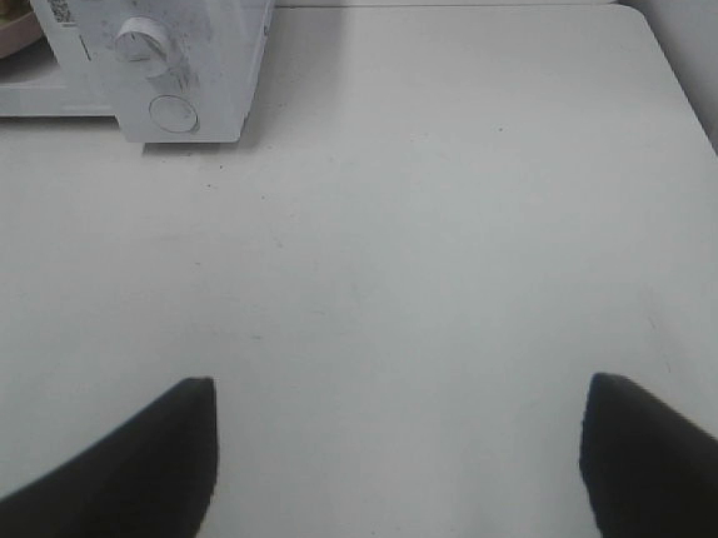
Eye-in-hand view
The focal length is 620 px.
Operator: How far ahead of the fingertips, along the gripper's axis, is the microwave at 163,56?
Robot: 35.8 cm
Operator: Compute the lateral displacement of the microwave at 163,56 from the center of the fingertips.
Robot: left: 15.6 cm
